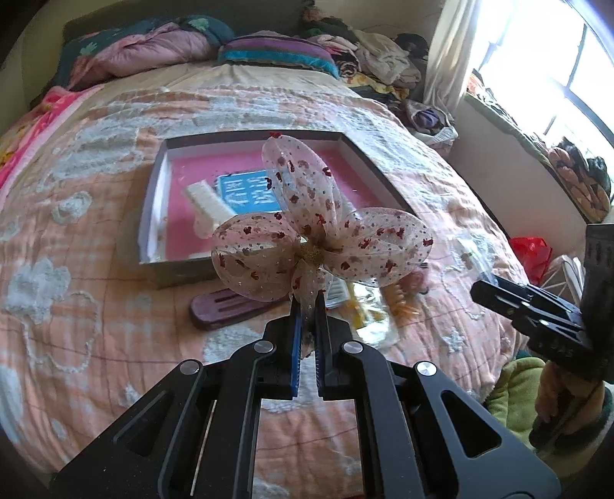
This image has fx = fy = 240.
- what depth is the spot at [349, 45] at
(in millimeters)
- The camera is 1190 millimetres from the spot at [349, 45].
- What is the distance between the camera and the spot at [428, 197] in millimeters?
- 382 millimetres from the camera.
- Compared with the spot at [342, 349], is the spot at [335, 74] closer to the camera? Return a boolean.
- False
- depth from camera for the spot at [188, 335]
(in millimeters)
- Looks like 170 millimetres.
- What distance is the spot at [450, 372] from the camera at in millimeters?
- 197 millimetres.
- Give me the range from the camera to the spot at [241, 81]. (in millimeters)
- 647 millimetres.
- How long would a straight line from the spot at [335, 74] to the spot at [188, 335] be in millimeters?
- Approximately 1332 millimetres.
